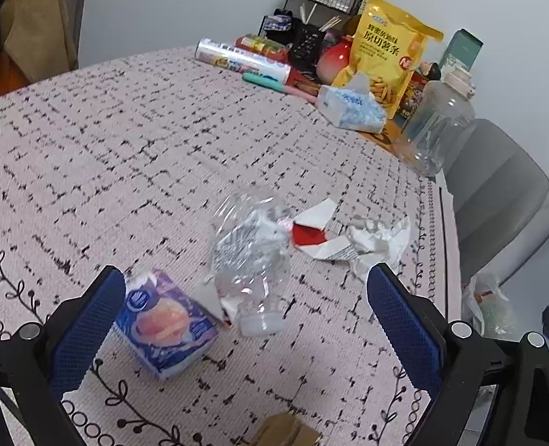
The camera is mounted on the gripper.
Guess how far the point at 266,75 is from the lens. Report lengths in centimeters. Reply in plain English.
Its depth is about 57.5 cm.

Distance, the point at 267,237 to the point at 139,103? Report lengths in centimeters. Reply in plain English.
It comes to 30.3 cm.

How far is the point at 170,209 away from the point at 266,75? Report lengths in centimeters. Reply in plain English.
It comes to 42.1 cm.

